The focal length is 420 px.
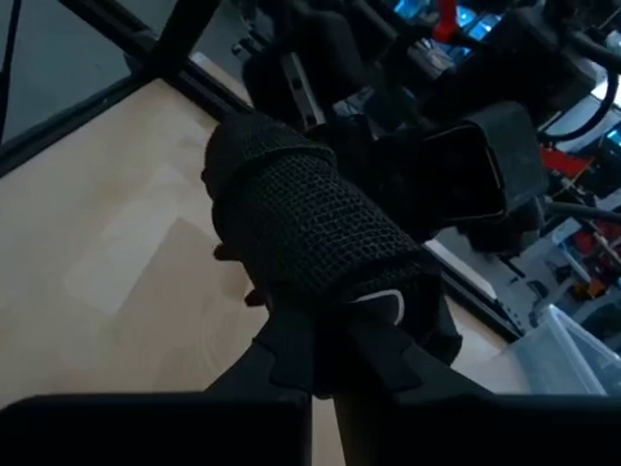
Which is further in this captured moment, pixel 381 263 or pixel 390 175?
pixel 390 175

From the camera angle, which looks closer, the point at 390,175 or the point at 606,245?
the point at 390,175

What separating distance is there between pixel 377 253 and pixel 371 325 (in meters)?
0.020

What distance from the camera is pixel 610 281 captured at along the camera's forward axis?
3.819 metres

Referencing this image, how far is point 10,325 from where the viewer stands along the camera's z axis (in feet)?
0.731

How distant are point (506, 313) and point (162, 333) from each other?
0.664 meters

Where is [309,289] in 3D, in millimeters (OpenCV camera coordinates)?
(0, 13, 97)

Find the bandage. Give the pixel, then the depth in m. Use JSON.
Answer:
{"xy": [313, 227], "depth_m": 0.108}

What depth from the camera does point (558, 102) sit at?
0.226 metres

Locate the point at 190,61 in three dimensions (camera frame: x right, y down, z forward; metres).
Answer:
(-0.170, -0.243, 0.585)

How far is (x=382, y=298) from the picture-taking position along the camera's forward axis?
95 millimetres

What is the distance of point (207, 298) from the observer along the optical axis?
34.1 cm

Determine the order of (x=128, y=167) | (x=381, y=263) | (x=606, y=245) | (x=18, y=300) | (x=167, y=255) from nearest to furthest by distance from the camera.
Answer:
(x=381, y=263)
(x=18, y=300)
(x=167, y=255)
(x=128, y=167)
(x=606, y=245)

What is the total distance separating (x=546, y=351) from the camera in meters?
0.409

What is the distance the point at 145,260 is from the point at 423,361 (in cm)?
29.5

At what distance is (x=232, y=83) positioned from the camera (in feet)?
2.316

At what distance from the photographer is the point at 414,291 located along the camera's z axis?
3.90 inches

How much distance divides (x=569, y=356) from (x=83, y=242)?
0.414 meters
